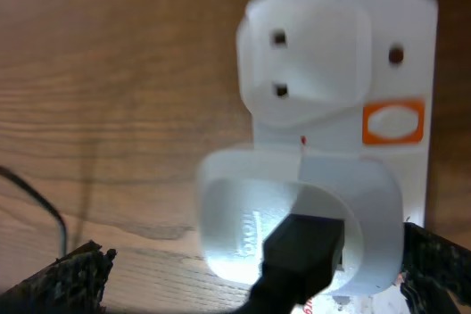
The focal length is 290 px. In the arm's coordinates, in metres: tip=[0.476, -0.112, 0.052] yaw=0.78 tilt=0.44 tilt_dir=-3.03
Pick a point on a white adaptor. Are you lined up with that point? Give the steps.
White adaptor: at (335, 47)
Where the gripper would land: (241, 252)
Offset right in the picture ≈ 0.026 m
Offset up in the picture ≈ 0.070 m
Picture right, in the arm's axes = (cos(yaw), sin(yaw)) = (cos(0.78), sin(0.78)) = (0.711, 0.703)
Picture up, in the arm's axes = (-sin(yaw), cos(yaw)) = (-0.703, 0.711)
Move = offset right × picture right + offset up × picture up = 0.026 × (0.711, 0.703) + 0.070 × (-0.703, 0.711) = (-0.031, 0.068) m
Target = tip + move = (0.476, -0.112) + (-0.031, 0.068) = (0.445, -0.044) m
Distance to move = √((-0.031)² + 0.068²) = 0.075 m
Lined up (within 0.02 m)? 0.075 ≥ 0.02, so no
